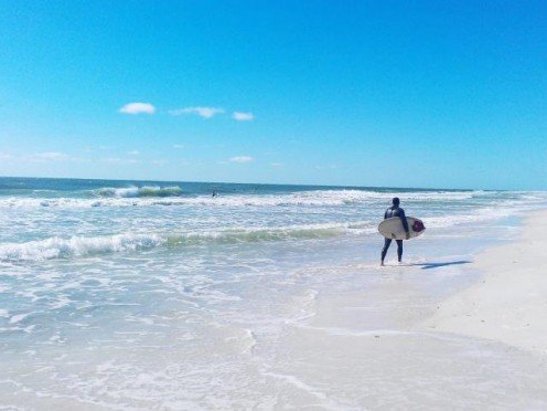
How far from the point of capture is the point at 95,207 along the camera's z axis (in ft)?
113

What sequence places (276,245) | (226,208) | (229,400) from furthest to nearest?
(226,208) > (276,245) > (229,400)

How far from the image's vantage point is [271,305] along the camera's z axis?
8781 millimetres

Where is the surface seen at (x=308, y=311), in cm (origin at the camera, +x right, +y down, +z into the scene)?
(58, 174, 834)

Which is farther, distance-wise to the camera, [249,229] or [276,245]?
[249,229]

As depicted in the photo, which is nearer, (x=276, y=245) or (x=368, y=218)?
(x=276, y=245)

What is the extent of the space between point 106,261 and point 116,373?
8703 mm

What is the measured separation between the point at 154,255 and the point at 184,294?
544 cm

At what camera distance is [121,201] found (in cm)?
4110

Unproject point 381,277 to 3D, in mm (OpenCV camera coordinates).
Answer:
(2457, 1650, 11515)

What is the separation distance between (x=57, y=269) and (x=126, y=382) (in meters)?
8.01

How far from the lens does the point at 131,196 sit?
6016cm

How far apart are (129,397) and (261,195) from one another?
220ft

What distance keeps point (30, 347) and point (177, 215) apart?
2239 cm

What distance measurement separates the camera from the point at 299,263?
13.8m

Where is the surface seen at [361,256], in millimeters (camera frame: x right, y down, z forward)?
(2608, 1526, 14992)

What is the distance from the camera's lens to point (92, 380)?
5313mm

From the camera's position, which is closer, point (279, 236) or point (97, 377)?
point (97, 377)

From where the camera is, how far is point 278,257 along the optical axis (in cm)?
1478

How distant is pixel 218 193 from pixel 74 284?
2460 inches

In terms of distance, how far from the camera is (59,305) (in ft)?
28.6

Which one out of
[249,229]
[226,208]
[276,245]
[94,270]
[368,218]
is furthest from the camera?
[226,208]

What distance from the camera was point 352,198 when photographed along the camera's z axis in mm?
64936
